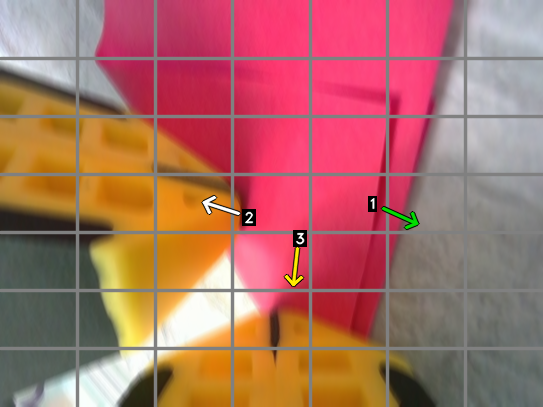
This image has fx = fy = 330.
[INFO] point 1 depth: 2.4in.
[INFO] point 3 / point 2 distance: 1.2in.
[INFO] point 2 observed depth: 2.9in.
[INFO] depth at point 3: 3.3in.
